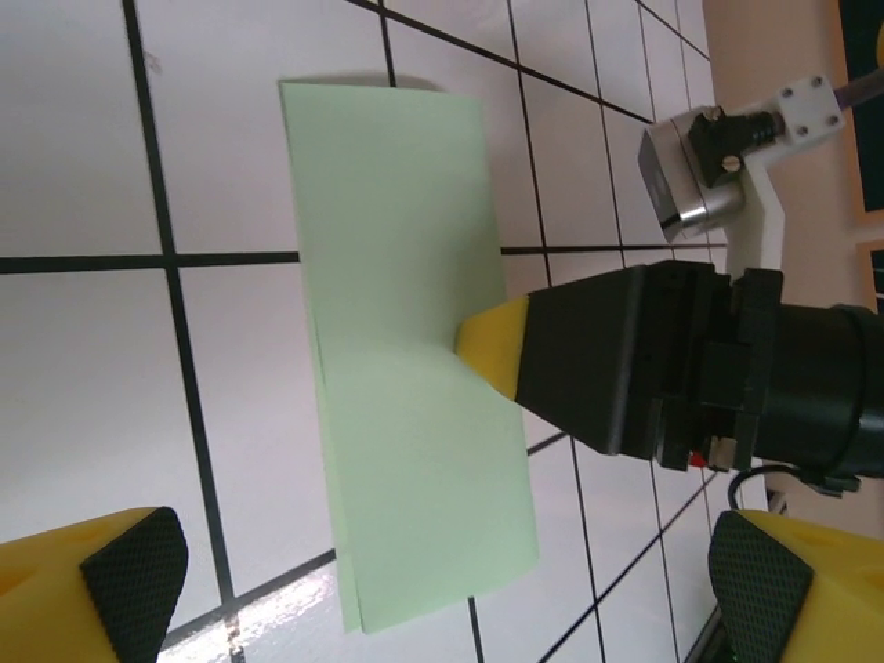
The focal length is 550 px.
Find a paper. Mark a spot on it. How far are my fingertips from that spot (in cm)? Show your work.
Where the fingertips would meet: pixel (447, 533), depth ~ 9.4 cm
Paper: pixel (401, 346), depth ~ 21.4 cm
Forward = object depth - fingertip depth = 21.4 - 9.4 = 12.0 cm
Right of the fingertips ~ -1.6 cm
Down from the fingertips ~ -3.0 cm
Total distance = sqrt(forward**2 + right**2 + down**2) = sqrt(12.0**2 + (-1.6)**2 + (-3.0)**2) = 12.5 cm
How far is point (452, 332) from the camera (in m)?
0.237
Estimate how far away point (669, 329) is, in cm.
17.1
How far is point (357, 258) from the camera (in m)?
0.201
